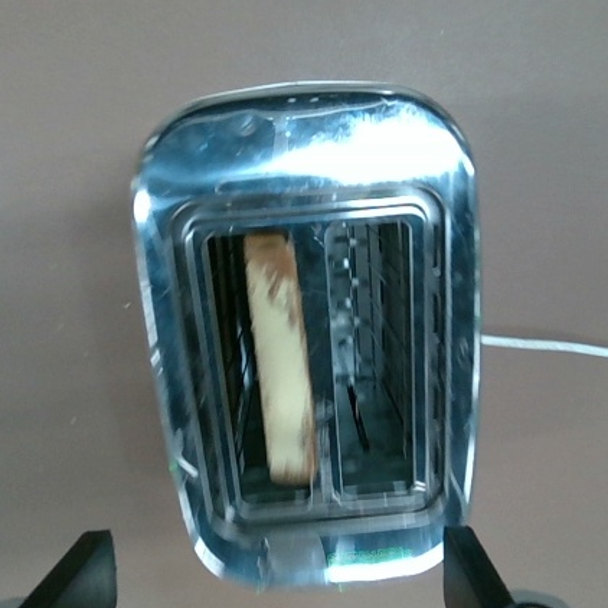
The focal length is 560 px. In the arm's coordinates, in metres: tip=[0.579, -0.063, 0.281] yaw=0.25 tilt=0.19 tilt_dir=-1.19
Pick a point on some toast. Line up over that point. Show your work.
Toast: at (280, 362)
Going straight down, the gripper lands at: (285, 397)
Offset right in the image ≈ -0.002 m
Offset up in the image ≈ 0.018 m
Image right, in the arm's axes = (cos(yaw), sin(yaw)) = (cos(0.25), sin(0.25)) = (0.969, 0.247)
Image up, in the arm's axes = (-sin(yaw), cos(yaw)) = (-0.247, 0.969)
Move = offset right * image right + offset up * image up = -0.002 * (0.969, 0.247) + 0.018 * (-0.247, 0.969) = (-0.006, 0.017) m
New position = tip + move = (0.579, -0.063) + (-0.006, 0.017) = (0.573, -0.046) m
Distance to move = sqrt((-0.006)^2 + 0.017^2) = 0.018 m
Lined up to begin with (within 0.02 m)? 0.018 < 0.02, so yes
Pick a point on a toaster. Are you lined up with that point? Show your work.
Toaster: at (297, 147)
Going straight down, the gripper lands at: (285, 397)
Offset right in the image ≈ 0.008 m
Offset up in the image ≈ 0.112 m
Image right, in the arm's axes = (cos(yaw), sin(yaw)) = (cos(0.25), sin(0.25)) = (0.969, 0.247)
Image up, in the arm's axes = (-sin(yaw), cos(yaw)) = (-0.247, 0.969)
Move = offset right * image right + offset up * image up = 0.008 * (0.969, 0.247) + 0.112 * (-0.247, 0.969) = (-0.020, 0.111) m
New position = tip + move = (0.579, -0.063) + (-0.020, 0.111) = (0.559, 0.048) m
Distance to move = sqrt((-0.020)^2 + 0.111^2) = 0.113 m
Lined up (within 0.02 m)? 0.113 >= 0.02, so no
